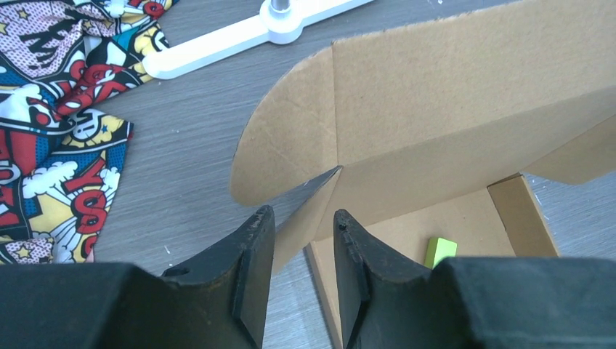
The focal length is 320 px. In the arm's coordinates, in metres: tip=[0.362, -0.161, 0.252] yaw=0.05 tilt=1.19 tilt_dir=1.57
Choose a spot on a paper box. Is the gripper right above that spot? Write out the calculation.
Paper box: at (443, 105)
Spot straight below the gripper: (284, 251)
Gap right in the picture ≈ 0.066 m
Gap up in the picture ≈ 0.049 m
Picture right, in the arm's axes = (cos(yaw), sin(yaw)) = (cos(0.05), sin(0.05)) = (0.999, 0.050)
Picture up, in the arm's axes = (-sin(yaw), cos(yaw)) = (-0.050, 0.999)
Move = gap right × picture right + gap up × picture up = 0.066 × (0.999, 0.050) + 0.049 × (-0.050, 0.999) = (0.063, 0.052) m
Target = tip + move = (0.362, -0.161) + (0.063, 0.052) = (0.425, -0.109) m
Distance to move = √(0.063² + 0.052²) = 0.082 m
Lined up (within 0.02 m)? 0.082 ≥ 0.02, so no
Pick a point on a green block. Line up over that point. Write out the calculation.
Green block: at (442, 247)
Spot straight below the gripper: (284, 251)
Gap right in the picture ≈ 0.183 m
Gap up in the picture ≈ 0.004 m
Picture right, in the arm's axes = (cos(yaw), sin(yaw)) = (cos(0.05), sin(0.05)) = (0.999, 0.050)
Picture up, in the arm's axes = (-sin(yaw), cos(yaw)) = (-0.050, 0.999)
Move = gap right × picture right + gap up × picture up = 0.183 × (0.999, 0.050) + 0.004 × (-0.050, 0.999) = (0.183, 0.013) m
Target = tip + move = (0.362, -0.161) + (0.183, 0.013) = (0.545, -0.148) m
Distance to move = √(0.183² + 0.013²) = 0.183 m
Lined up already (within 0.02 m)? 0.183 ≥ 0.02, so no
